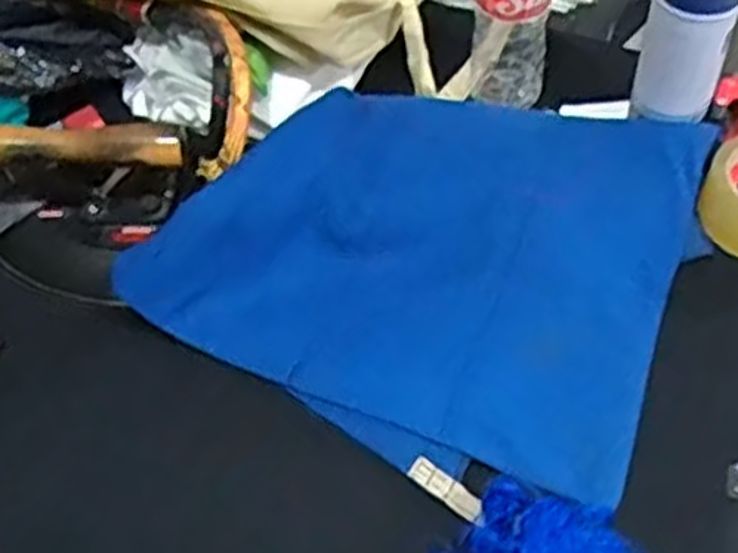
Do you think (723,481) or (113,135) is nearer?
(723,481)

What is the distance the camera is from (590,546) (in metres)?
0.567

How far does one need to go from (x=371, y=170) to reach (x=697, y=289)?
26.3cm

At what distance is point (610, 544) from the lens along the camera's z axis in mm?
571

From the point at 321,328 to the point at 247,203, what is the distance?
0.383 feet

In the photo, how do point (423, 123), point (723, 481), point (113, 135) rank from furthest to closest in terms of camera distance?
point (423, 123), point (113, 135), point (723, 481)

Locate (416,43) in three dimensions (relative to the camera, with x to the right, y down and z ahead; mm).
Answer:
(39, -192, 810)

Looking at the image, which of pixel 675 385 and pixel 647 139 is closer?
pixel 675 385

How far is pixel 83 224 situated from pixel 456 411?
0.327 m

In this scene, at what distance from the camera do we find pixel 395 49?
0.826m

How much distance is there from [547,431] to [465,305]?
0.110 meters

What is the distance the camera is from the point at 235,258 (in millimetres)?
717

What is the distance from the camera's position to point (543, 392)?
0.674 m

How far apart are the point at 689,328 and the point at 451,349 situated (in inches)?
6.98

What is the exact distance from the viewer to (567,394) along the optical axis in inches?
26.49

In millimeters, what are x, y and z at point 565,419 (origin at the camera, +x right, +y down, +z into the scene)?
(134, 97, 664)

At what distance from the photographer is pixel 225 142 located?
724 mm

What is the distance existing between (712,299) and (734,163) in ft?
0.382

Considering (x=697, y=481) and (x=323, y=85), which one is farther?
(x=323, y=85)

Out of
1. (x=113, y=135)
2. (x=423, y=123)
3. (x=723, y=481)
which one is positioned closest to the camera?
(x=723, y=481)

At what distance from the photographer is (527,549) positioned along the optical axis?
0.571 m

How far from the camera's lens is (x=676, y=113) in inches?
31.67

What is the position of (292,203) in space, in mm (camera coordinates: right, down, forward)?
(-58, -55, 742)
